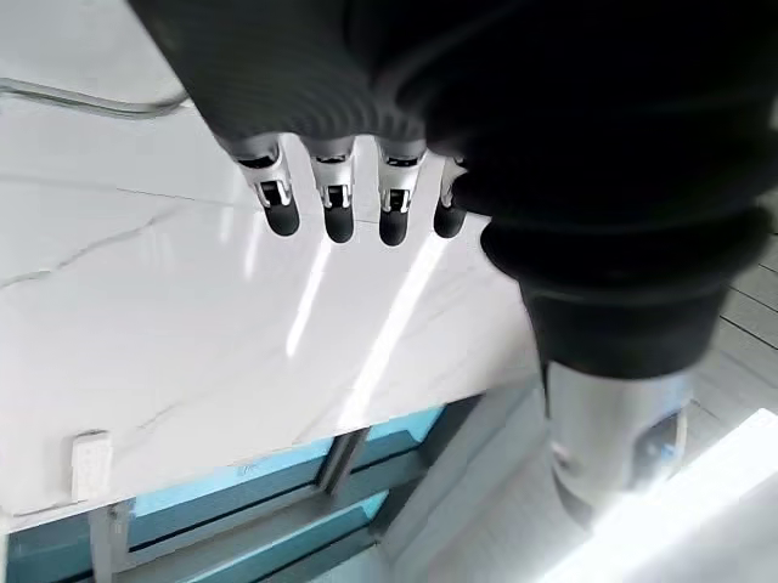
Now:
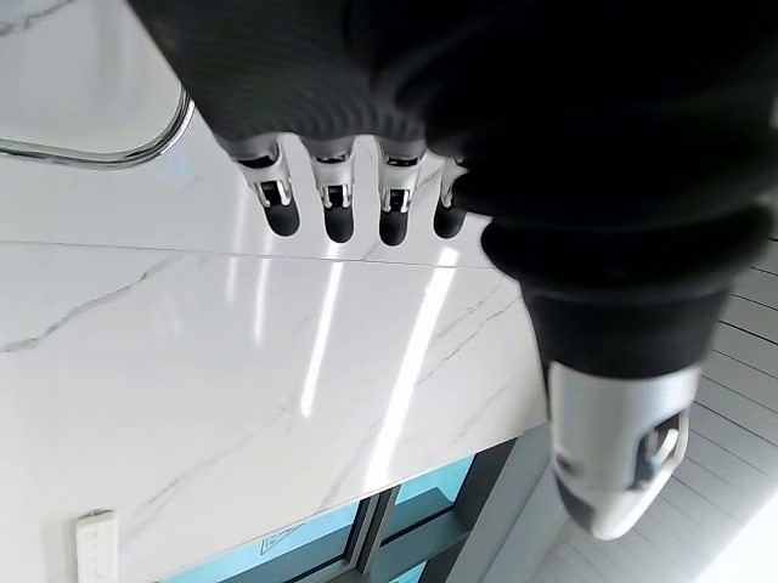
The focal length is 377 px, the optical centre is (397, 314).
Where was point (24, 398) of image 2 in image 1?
[26, 327]
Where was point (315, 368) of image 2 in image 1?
[303, 319]
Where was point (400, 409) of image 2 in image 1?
[379, 361]
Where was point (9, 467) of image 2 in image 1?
[10, 387]
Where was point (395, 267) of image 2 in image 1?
hidden
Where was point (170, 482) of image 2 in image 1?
[162, 410]
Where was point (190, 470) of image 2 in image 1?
[180, 401]
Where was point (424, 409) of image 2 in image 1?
[402, 363]
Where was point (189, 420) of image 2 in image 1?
[181, 357]
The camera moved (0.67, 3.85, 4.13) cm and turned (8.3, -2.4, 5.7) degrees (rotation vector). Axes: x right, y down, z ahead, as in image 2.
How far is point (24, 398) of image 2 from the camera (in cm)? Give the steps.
In image 1: (26, 327)
Lens distortion: small
Without the rotation = (26, 327) rotated by (-8.3, 2.4, -5.7) degrees = (54, 416)
Disparity in x = 54 - 24 = 30 px
Pixels from centre = 54 - 397 = -343 px
Depth = (focal length * move right - pixels from centre * move ahead) / disparity = (377 * 0.67 - (-343) * 4.13) / 30 = (252.59 - (-1416.59)) / 30 = 1669.18 / 30 = 55.6 cm
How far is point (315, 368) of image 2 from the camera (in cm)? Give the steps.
In image 1: (303, 319)
Lens distortion: small
Without the rotation = (303, 319) rotated by (-8.3, 2.4, -5.7) degrees = (322, 382)
Disparity in y = 382 - 368 = 14 px
Pixels from centre = 382 - 314 = 68 px
Depth = (focal length * move down - pixels from centre * move ahead) / disparity = (377 * 3.85 - 68 * 4.13) / 14 = (1451.45 - 280.84) / 14 = 1170.61 / 14 = 83.6 cm
